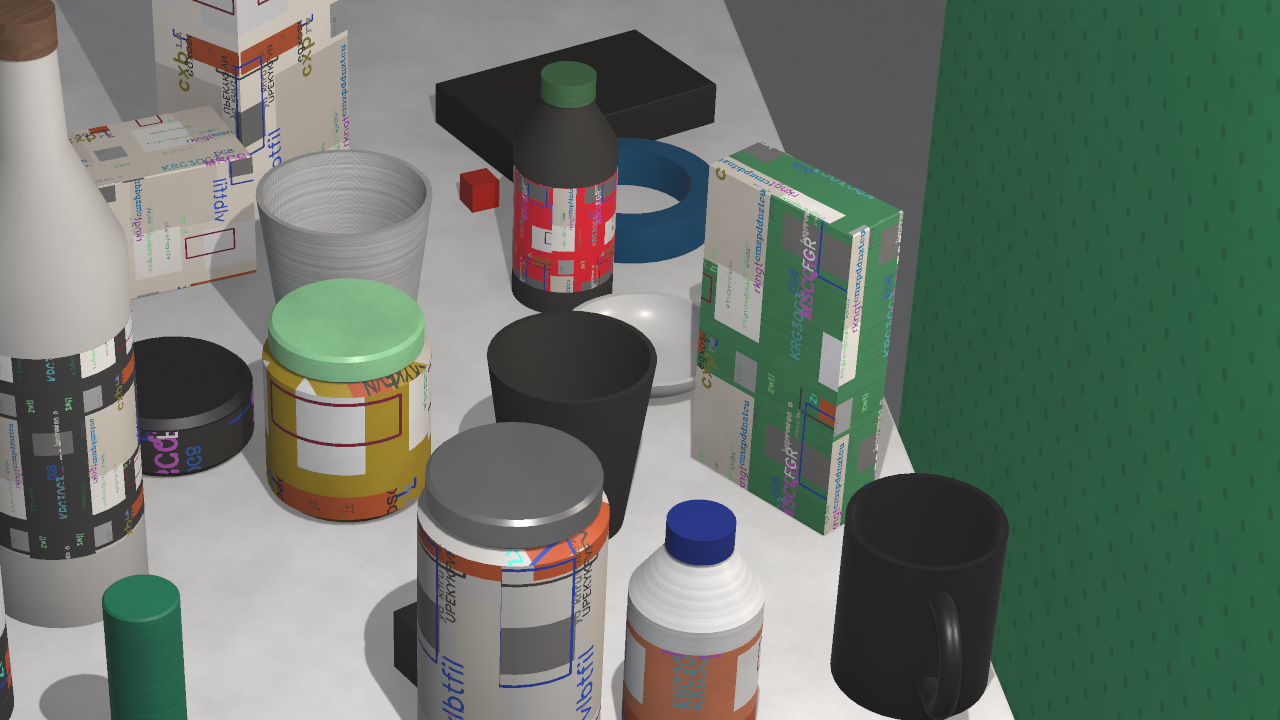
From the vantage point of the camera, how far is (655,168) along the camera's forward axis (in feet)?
5.46

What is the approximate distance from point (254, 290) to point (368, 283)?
19.3cm

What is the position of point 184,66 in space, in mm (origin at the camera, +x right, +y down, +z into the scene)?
(-259, -167, 1580)

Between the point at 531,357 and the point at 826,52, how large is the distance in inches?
98.95

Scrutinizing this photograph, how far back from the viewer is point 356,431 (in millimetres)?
1342

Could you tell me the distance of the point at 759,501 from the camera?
1.41m

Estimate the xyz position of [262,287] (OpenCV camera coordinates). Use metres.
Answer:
(-0.212, -0.041, 1.559)

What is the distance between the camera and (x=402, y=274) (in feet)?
4.70

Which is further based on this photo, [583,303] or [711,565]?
[583,303]

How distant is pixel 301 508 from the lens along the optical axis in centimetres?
137.2

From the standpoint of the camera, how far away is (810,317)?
1331 millimetres

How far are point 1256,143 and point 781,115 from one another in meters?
1.89

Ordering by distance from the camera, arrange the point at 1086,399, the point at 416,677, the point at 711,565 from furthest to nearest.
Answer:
the point at 1086,399 > the point at 416,677 > the point at 711,565

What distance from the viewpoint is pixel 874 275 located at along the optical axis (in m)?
1.32

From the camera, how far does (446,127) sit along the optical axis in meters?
1.72

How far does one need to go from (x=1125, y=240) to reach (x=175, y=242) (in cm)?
81.7

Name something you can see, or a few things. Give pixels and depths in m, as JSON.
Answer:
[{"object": "can", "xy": [191, 405], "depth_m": 1.396}, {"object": "box", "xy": [625, 95], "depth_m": 1.711}]

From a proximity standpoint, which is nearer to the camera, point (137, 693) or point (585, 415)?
point (137, 693)
